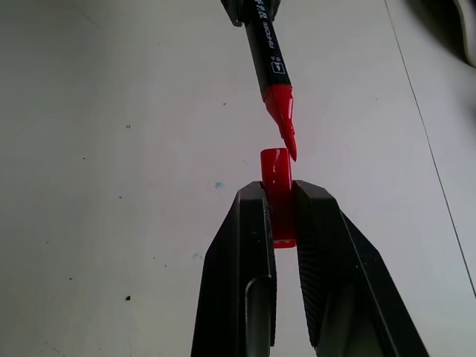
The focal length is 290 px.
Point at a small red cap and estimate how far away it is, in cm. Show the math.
Position in the image: (277, 183)
Endpoints: (274, 148), (282, 246)
Size in pixels = sqrt((282 - 274)^2 + (246 - 148)^2) = 98 px
Physical size ≈ 3.3 cm
Distance = focal length * physical size / size in pixels = 290 * 3.3 / 98 = 9.8 cm
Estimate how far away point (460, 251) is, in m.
0.203
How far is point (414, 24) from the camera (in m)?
0.318
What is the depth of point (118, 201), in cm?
15.0
